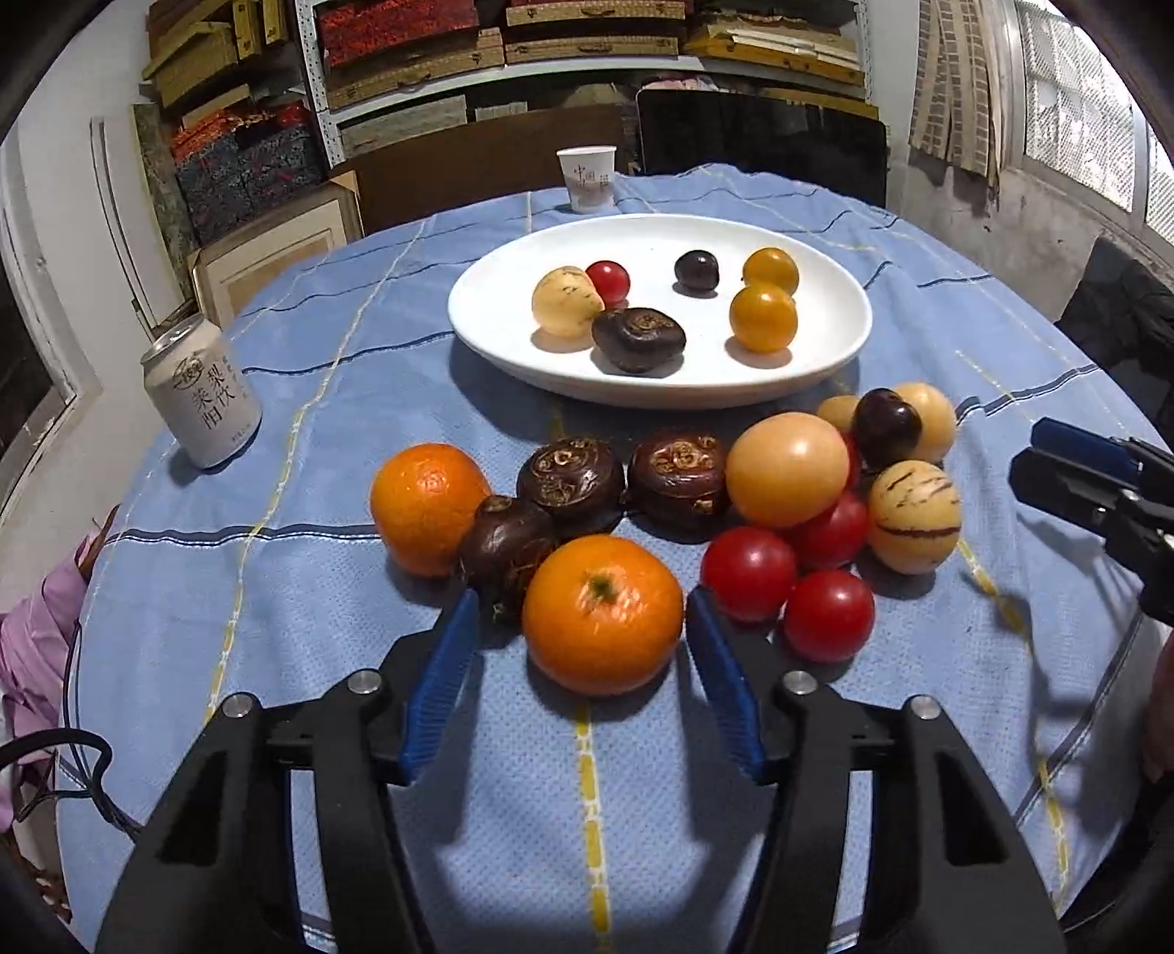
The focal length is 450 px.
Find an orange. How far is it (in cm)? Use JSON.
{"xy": [605, 607], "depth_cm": 10.7}
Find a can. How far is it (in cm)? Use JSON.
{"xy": [202, 382], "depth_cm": 19.3}
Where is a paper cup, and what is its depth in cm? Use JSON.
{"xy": [588, 166], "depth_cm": 43.8}
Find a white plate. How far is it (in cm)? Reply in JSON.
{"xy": [491, 316], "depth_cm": 25.8}
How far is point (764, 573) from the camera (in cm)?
12.1
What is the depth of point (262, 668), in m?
0.132
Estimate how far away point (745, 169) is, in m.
1.103
